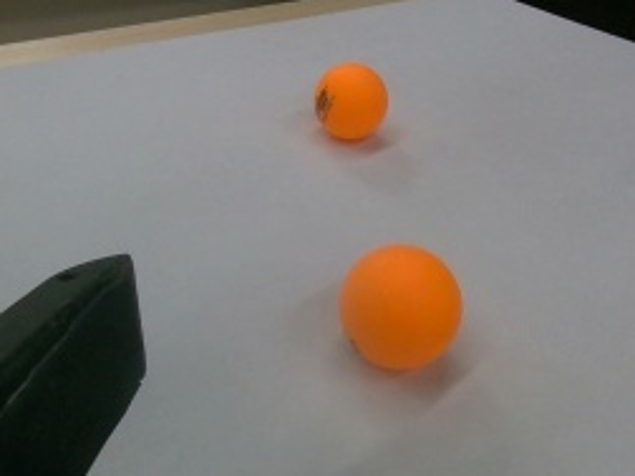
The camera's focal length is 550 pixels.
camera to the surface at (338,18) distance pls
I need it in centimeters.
46.5 centimeters
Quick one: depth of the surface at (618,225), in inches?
10.0 inches
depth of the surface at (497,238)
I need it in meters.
0.242 meters
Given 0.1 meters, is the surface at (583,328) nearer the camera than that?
no
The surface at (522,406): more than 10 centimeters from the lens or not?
yes
